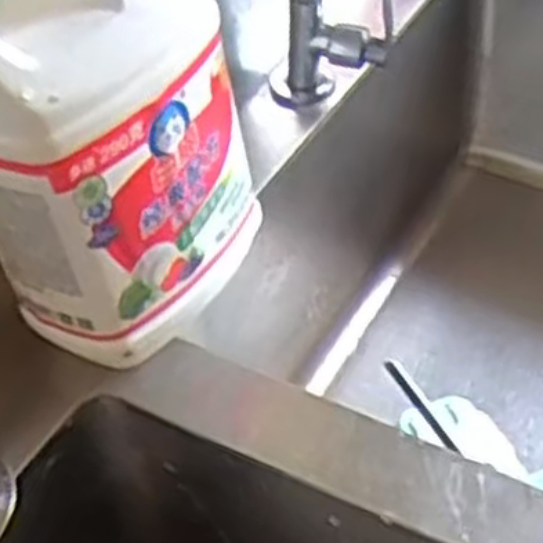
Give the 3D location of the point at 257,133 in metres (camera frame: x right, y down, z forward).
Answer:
(-0.009, -0.099, 0.753)

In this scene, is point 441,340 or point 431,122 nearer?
point 441,340

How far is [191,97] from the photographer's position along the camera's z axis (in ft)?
1.741

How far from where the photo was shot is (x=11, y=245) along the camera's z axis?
21.51 inches

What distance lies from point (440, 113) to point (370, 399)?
300mm

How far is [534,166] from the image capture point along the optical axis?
102.9cm

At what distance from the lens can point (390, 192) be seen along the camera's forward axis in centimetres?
112.2

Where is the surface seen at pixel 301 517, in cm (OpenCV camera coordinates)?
(1.8, 13.8, 59.3)

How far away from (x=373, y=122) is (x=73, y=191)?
1.949 ft

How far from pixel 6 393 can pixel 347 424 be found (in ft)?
0.685

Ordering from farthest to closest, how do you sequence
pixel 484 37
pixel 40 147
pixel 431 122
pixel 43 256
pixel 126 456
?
pixel 431 122 → pixel 484 37 → pixel 126 456 → pixel 43 256 → pixel 40 147

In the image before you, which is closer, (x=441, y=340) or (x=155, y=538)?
(x=155, y=538)

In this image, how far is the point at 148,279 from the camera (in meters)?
0.558

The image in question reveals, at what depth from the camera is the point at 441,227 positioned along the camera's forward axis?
44.90 inches

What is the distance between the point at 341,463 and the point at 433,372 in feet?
1.183

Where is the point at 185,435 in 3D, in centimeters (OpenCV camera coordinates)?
(-4.6, 9.0, 58.5)

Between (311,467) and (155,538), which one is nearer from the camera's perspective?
(311,467)

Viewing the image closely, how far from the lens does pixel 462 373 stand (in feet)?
2.952

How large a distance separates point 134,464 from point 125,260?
0.514 feet

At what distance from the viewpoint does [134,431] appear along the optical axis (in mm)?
609

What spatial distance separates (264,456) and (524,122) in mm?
551

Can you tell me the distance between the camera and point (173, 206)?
0.548 m

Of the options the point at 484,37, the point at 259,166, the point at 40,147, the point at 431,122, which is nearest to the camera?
the point at 40,147
